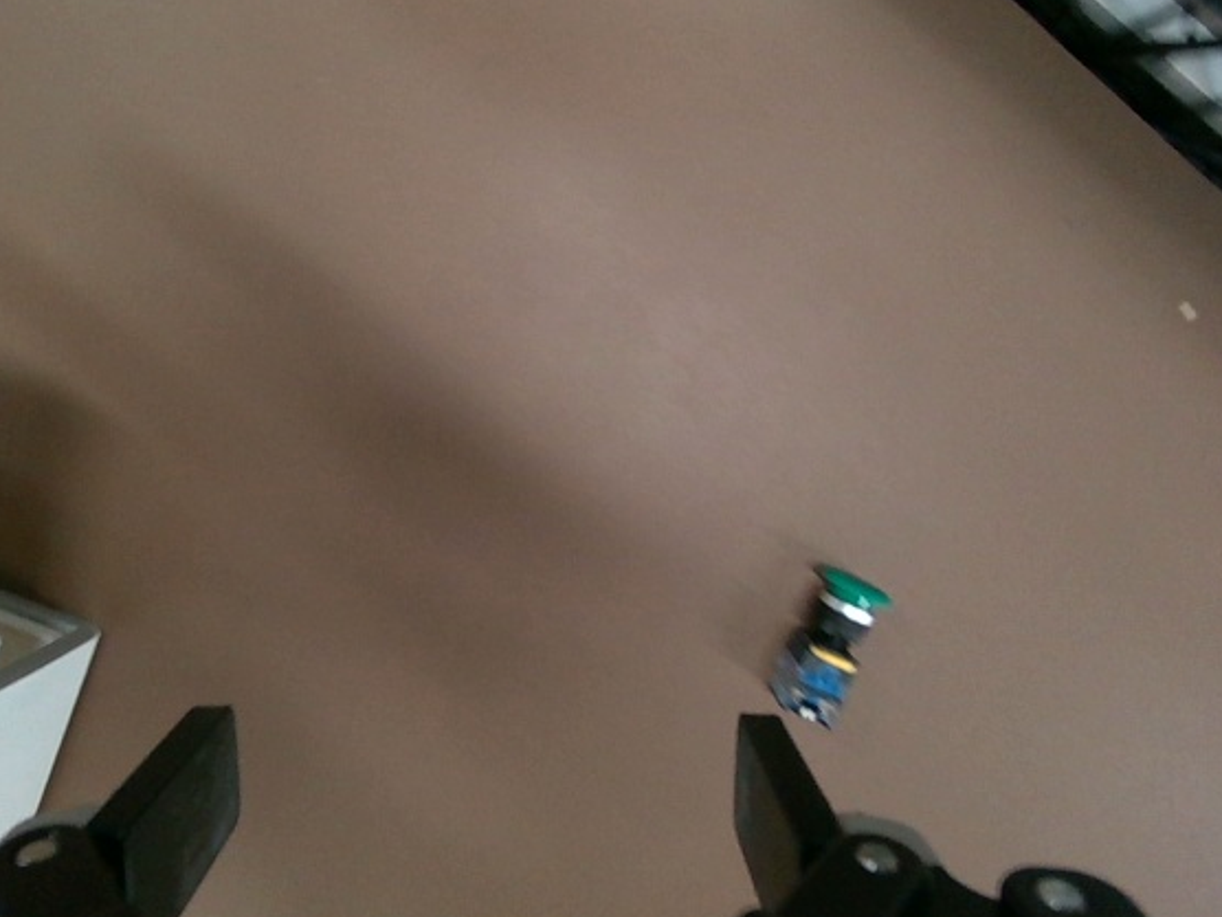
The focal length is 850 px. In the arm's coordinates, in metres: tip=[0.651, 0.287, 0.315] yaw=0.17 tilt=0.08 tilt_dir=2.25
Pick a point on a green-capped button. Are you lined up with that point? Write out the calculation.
Green-capped button: pixel (849, 588)
Going straight down, the gripper lands at: (548, 504)
Gap right in the image ≈ 0.160 m
Gap up in the image ≈ -0.043 m
Image right, in the arm's axes = (cos(yaw), sin(yaw)) = (cos(0.17), sin(0.17)) = (0.986, 0.169)
Image up, in the arm's axes = (-sin(yaw), cos(yaw)) = (-0.169, 0.986)
Move = gap right × image right + gap up × image up = 0.160 × (0.986, 0.169) + (-0.043) × (-0.169, 0.986) = (0.165, -0.015) m
New position = tip + move = (0.651, 0.287) + (0.165, -0.015) = (0.816, 0.272) m
Length of the move = √(0.165² + (-0.015)²) = 0.166 m
Lined up (within 0.02 m)? 0.166 ≥ 0.02, so no
